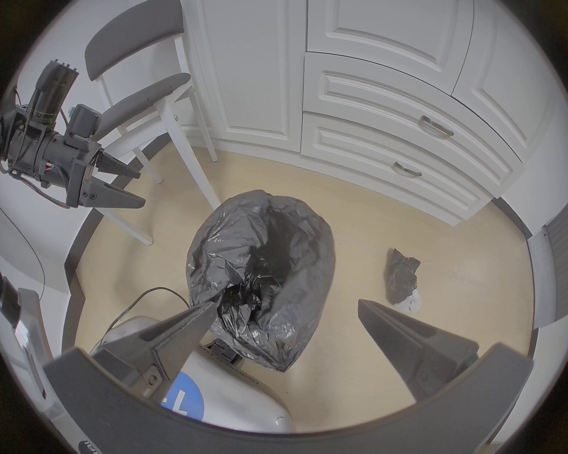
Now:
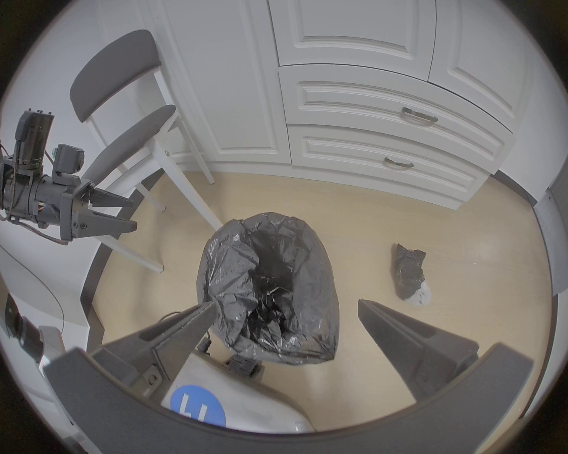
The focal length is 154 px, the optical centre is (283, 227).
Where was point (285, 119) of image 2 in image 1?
[302, 106]
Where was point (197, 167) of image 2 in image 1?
[201, 142]
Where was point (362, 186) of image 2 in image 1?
[367, 186]
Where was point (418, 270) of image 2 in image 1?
[411, 277]
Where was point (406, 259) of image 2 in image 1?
[401, 265]
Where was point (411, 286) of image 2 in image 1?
[402, 291]
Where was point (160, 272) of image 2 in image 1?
[149, 245]
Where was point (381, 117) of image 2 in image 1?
[399, 121]
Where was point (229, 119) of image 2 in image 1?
[243, 97]
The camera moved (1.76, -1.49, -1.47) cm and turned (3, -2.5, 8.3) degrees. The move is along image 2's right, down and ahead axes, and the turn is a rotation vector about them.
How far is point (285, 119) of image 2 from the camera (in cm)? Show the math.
In image 1: (302, 106)
Lens distortion: too large to triangulate
Depth by eye ≈ 44.6 cm
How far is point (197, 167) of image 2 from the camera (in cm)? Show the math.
In image 1: (201, 142)
Lens distortion: too large to triangulate
Depth by eye ≈ 80.8 cm
